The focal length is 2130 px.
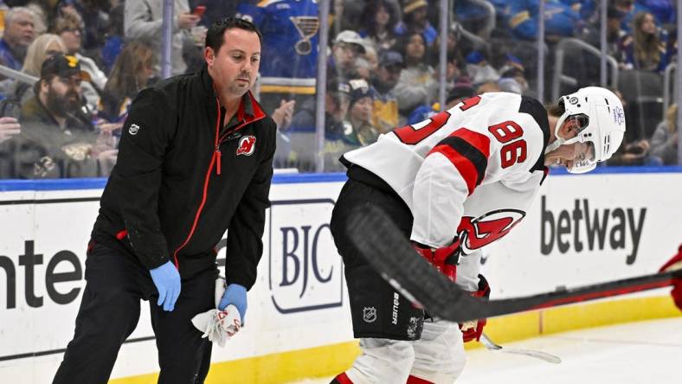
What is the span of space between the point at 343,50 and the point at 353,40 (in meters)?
0.15

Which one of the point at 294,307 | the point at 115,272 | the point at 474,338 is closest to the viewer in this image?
the point at 115,272

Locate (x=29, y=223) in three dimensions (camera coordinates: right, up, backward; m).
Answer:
(-1.07, -0.11, -7.29)

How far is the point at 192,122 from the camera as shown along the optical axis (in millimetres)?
5477

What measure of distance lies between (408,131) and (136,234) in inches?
38.3

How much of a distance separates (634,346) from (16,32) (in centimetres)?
489

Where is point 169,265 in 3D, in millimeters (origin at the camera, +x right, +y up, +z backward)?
(-437, -186, -5406)

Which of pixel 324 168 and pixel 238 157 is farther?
pixel 324 168

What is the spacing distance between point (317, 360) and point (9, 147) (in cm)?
245

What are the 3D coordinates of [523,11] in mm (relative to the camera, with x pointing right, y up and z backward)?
(1059, 1048, -12359)

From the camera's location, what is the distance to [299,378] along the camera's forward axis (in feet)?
30.7

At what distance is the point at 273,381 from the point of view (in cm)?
915

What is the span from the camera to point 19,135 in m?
7.60

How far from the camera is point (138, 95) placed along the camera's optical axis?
17.9ft

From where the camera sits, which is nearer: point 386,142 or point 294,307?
point 386,142

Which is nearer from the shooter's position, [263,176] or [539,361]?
[263,176]

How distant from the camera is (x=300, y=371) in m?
9.39

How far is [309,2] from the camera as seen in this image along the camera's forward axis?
391 inches

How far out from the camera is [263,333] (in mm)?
9062

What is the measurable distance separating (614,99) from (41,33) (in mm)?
2505

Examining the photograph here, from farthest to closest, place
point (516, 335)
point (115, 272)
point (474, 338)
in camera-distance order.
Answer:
point (516, 335) → point (474, 338) → point (115, 272)

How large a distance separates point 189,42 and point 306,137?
4.37ft

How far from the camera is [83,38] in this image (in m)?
7.95
